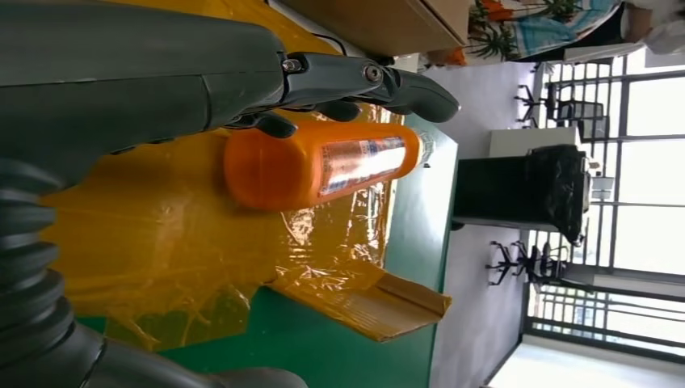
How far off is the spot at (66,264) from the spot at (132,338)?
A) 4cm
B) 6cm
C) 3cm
B)

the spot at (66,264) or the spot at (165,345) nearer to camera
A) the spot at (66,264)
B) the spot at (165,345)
A)

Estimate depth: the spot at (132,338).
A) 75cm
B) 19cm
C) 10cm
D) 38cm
B)

